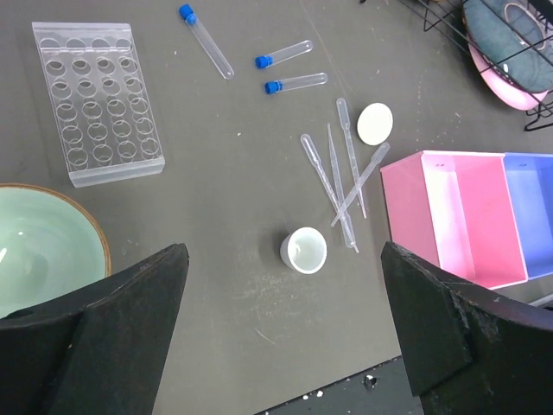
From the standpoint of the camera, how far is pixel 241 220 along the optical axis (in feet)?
1.16

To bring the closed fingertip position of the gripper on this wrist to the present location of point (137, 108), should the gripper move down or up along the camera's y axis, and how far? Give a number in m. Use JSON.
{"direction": "up", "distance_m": 0.109}

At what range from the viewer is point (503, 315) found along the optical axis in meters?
0.07

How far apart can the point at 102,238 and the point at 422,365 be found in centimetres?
22.2

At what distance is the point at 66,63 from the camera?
0.922 feet

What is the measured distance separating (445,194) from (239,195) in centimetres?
30.9

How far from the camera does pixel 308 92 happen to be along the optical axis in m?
0.42

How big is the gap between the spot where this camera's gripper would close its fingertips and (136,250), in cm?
20.8

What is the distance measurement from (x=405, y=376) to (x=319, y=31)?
1.473 feet

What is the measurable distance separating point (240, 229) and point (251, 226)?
0.043ft

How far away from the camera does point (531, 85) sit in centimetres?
52.3

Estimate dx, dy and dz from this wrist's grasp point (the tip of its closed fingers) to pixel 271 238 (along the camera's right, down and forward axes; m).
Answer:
(-0.011, 0.013, 0.216)

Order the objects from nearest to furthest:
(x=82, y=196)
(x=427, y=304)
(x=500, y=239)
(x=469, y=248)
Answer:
(x=427, y=304) → (x=82, y=196) → (x=500, y=239) → (x=469, y=248)

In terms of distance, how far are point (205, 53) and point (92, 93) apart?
0.13m

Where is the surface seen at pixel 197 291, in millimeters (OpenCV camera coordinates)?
(-80, 81, 324)

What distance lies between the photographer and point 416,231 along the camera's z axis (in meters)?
0.39

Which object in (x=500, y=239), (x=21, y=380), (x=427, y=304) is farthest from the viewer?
(x=500, y=239)

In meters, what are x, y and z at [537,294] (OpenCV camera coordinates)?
(0.415, 0.140, 0.541)

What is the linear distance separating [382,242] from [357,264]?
49mm

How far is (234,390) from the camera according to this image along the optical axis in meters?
0.32

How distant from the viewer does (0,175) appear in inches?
10.76

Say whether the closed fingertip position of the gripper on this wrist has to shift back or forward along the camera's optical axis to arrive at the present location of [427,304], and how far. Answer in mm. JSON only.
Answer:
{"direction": "back", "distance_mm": 49}

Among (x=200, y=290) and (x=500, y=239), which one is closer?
(x=200, y=290)

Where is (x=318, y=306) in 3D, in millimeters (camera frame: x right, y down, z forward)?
(42, 110, 376)

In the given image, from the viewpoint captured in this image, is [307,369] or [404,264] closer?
[404,264]

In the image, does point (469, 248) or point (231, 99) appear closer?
point (231, 99)

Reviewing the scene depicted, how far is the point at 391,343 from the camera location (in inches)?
16.16
